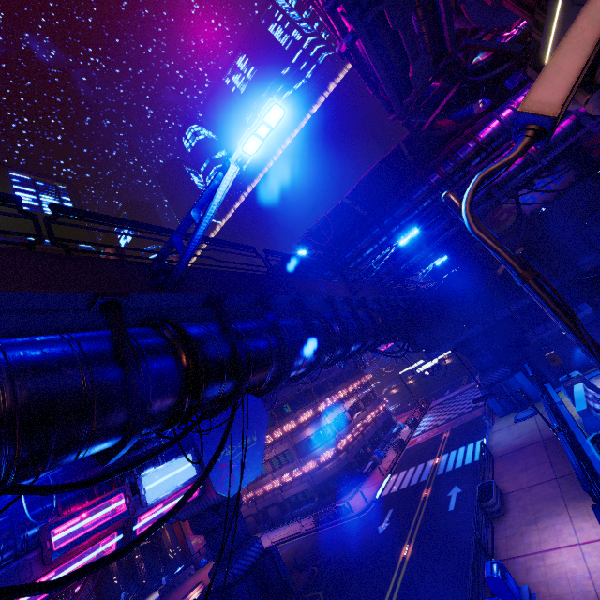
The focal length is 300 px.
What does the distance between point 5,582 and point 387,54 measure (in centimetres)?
2347

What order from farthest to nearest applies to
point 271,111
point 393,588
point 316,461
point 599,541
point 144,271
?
point 316,461, point 393,588, point 599,541, point 144,271, point 271,111

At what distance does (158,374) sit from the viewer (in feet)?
14.5

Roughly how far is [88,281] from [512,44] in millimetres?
16644

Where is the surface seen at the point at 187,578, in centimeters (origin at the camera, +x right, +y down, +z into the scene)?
(-1405, 3469, 3731)

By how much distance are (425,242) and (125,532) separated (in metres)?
24.2

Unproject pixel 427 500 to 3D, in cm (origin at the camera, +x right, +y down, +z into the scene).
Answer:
(931, 1456, 2183)

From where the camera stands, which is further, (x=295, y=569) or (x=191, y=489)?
(x=295, y=569)

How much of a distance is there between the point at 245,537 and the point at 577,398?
22405mm

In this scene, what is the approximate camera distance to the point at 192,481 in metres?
18.7

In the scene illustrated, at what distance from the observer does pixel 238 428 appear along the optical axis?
75.5 ft

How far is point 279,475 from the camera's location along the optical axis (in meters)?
36.1

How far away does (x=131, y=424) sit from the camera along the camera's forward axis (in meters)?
3.91

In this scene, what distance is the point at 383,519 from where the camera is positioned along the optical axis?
901 inches

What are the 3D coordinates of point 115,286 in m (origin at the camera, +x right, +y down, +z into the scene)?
(-2.68, -0.20, 4.37)

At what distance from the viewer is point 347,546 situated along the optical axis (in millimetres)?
22344

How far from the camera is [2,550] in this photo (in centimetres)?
1225

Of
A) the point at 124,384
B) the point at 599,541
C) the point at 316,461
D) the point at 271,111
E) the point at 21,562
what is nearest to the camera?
the point at 271,111

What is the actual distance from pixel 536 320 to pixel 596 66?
89.7 ft

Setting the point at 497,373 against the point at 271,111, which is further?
the point at 497,373

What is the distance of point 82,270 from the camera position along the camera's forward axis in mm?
4145

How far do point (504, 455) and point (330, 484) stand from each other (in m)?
19.2

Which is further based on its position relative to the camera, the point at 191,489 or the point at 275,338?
the point at 275,338
